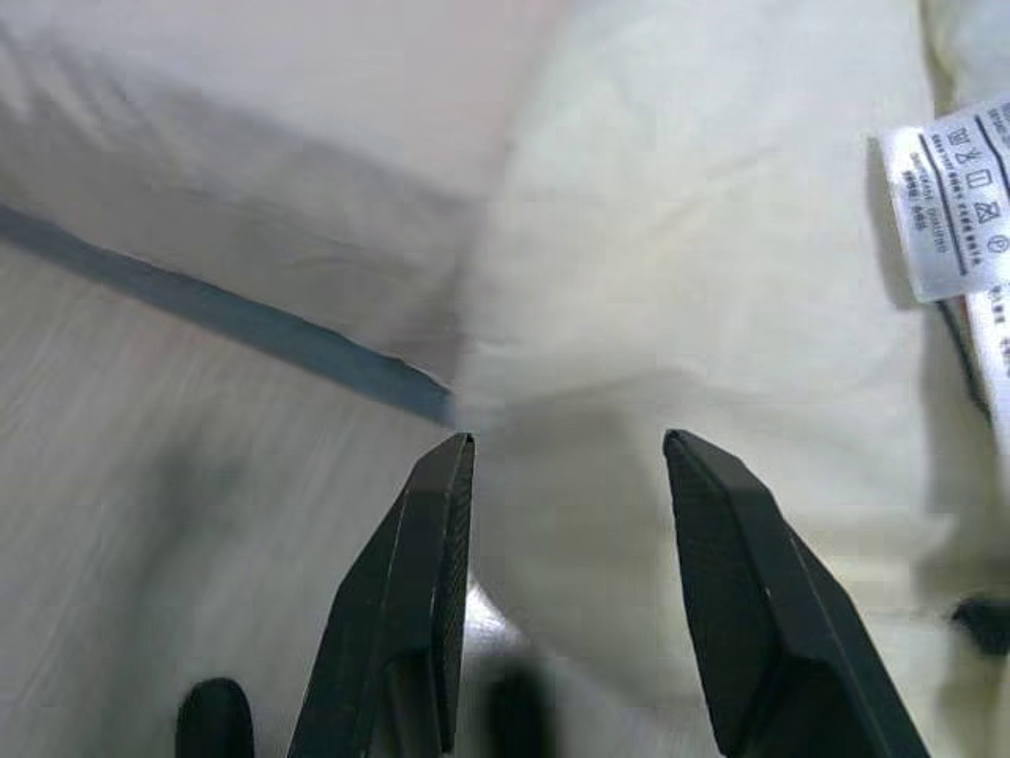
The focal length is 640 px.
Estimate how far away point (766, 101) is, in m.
0.160
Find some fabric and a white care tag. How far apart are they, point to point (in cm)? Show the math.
Fabric: pixel (688, 264), depth ≈ 15.0 cm
White care tag: pixel (944, 166), depth ≈ 14.8 cm
Gap in the image plane ≈ 6.3 cm
Depth gap = 15.0 - 14.8 = 0.2 cm
Distance = sqrt(gap in the image plane^2 + depth gap^2) = sqrt(6.3^2 + 0.2^2) = 6.3 cm
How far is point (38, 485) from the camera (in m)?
0.643
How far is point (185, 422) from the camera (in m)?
0.670
